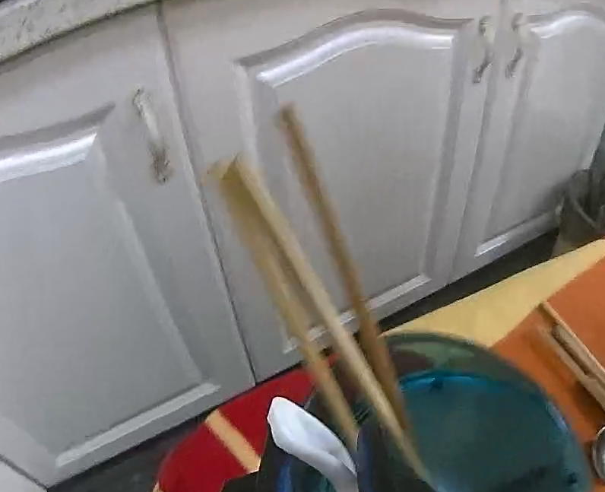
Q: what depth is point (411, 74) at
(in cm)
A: 55.7 cm
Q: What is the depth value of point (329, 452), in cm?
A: 11.5 cm
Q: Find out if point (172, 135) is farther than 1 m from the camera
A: No
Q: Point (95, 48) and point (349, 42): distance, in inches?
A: 10.5 in
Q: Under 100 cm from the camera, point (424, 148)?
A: Yes
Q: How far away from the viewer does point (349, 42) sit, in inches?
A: 19.1 in
